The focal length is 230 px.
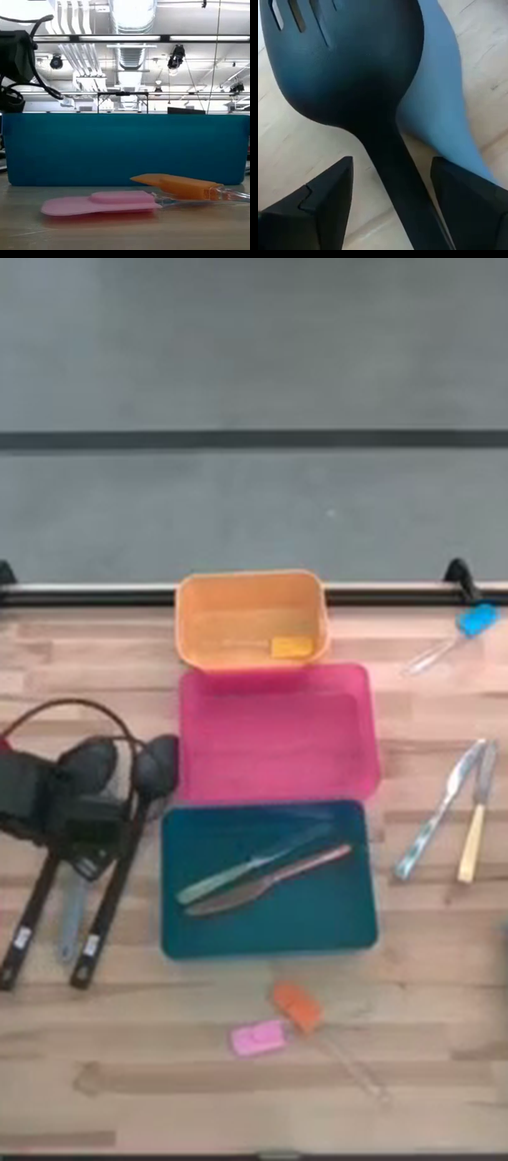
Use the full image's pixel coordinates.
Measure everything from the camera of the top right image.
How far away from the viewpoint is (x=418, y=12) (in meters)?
0.09

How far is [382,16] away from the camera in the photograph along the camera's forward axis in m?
0.09

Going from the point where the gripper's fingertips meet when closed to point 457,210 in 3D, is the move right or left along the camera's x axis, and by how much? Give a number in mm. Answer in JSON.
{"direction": "right", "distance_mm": 22}

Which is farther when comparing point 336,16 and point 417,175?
point 417,175

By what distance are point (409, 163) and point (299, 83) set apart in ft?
0.20

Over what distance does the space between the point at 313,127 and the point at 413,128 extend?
0.189ft

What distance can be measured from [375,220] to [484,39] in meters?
0.11

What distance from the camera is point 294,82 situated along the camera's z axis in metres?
0.09

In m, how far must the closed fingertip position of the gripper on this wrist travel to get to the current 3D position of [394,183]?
0.009

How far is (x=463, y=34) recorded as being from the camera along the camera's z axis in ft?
0.35

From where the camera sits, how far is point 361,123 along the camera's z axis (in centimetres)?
9.8

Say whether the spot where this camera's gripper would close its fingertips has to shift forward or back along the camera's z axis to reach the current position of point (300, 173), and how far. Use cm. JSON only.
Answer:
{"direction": "forward", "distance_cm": 2.4}

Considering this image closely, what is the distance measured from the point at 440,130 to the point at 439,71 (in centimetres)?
2.7

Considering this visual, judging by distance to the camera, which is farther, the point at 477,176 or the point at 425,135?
the point at 425,135

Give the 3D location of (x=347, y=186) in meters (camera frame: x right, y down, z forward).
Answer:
(-0.014, 0.024, 0.088)

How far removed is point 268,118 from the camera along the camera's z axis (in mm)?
130

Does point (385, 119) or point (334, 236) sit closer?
point (334, 236)

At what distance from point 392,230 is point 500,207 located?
8.3cm

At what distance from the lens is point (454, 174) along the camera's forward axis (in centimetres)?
8.5

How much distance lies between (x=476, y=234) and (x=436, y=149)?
45 mm

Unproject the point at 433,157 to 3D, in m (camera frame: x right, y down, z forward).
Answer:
(0.024, 0.016, 0.111)

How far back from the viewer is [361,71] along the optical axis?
0.09 meters

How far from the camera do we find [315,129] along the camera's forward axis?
0.418 ft

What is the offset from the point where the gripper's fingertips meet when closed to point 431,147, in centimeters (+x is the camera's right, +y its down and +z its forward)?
(1.9, -0.9, 0.2)

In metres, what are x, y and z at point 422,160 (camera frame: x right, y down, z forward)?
(0.020, 0.018, 0.114)
